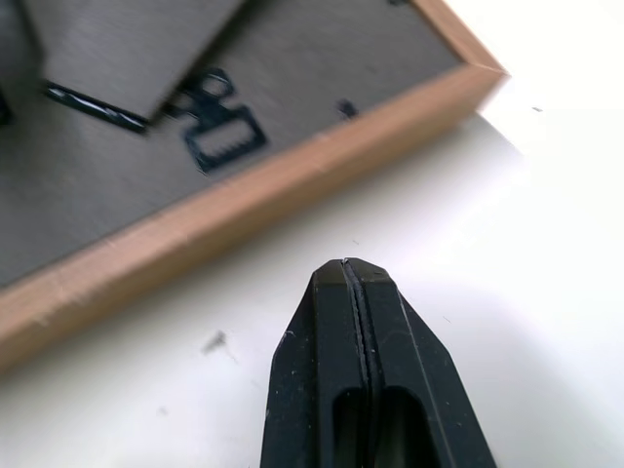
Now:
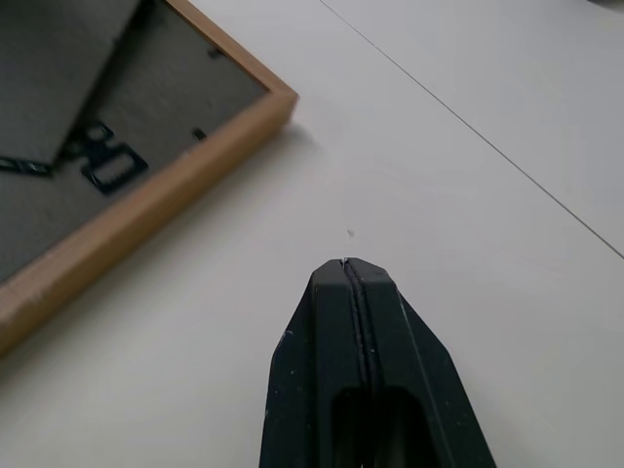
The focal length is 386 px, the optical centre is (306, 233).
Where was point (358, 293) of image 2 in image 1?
on the gripper
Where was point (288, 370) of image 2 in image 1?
on the gripper
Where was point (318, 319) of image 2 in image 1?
on the gripper
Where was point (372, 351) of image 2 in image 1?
on the gripper
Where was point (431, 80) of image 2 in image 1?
out of view
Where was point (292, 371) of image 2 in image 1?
on the gripper
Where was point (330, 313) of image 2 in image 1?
on the gripper
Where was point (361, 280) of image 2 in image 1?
on the gripper
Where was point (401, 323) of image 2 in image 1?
on the gripper
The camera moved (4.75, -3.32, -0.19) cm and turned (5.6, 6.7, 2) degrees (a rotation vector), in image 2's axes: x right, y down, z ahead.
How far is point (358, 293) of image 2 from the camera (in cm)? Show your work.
Same point in image 1: it moves with the camera, so can't triangulate
Estimated depth ≈ 7.3 cm
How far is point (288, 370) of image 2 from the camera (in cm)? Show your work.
Same point in image 1: it moves with the camera, so can't triangulate
Estimated depth ≈ 6.2 cm
